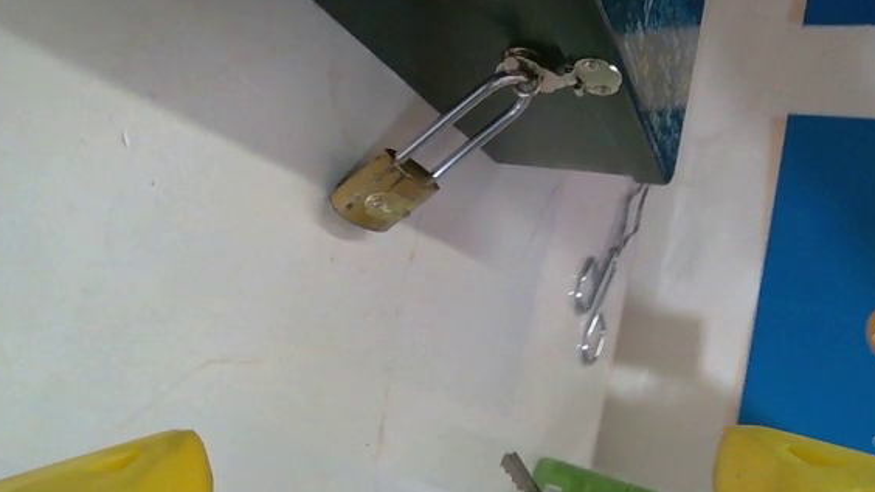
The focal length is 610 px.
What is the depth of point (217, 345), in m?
0.167
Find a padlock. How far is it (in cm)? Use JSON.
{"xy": [385, 190], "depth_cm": 19.3}
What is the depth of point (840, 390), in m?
0.612
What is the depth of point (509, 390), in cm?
37.7
